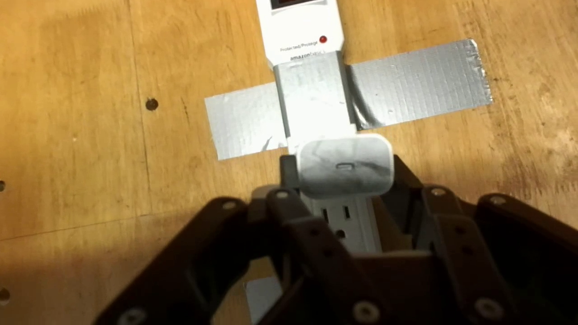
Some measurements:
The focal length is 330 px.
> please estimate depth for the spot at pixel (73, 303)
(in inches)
9.5 inches.
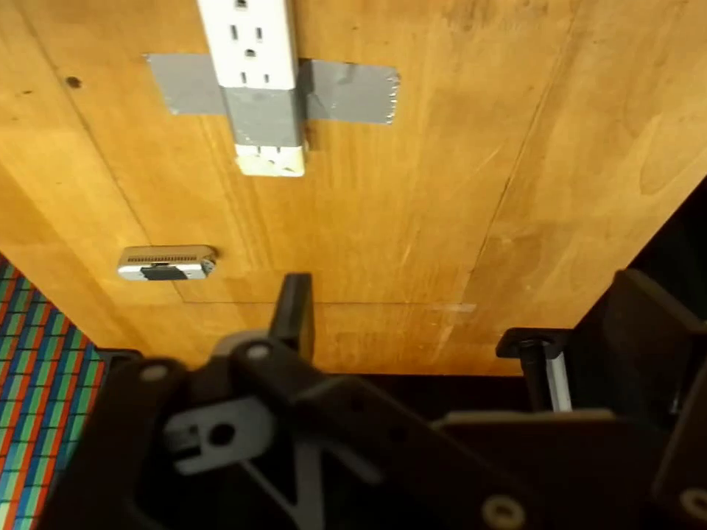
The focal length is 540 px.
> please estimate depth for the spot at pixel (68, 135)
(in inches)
15.6 inches.
